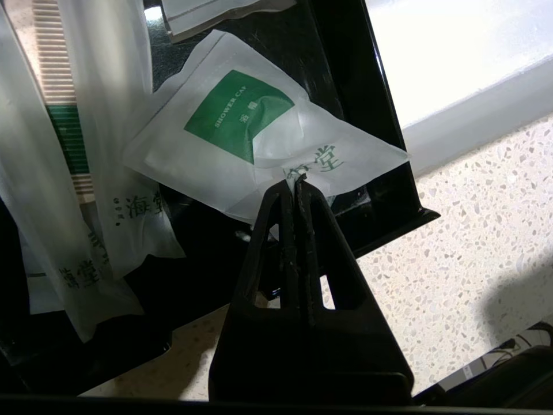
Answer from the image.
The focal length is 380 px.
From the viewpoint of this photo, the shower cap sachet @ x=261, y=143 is 15.3 cm away.
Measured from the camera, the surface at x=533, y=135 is 25.4 cm away.
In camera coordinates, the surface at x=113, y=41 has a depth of 15.2 cm.
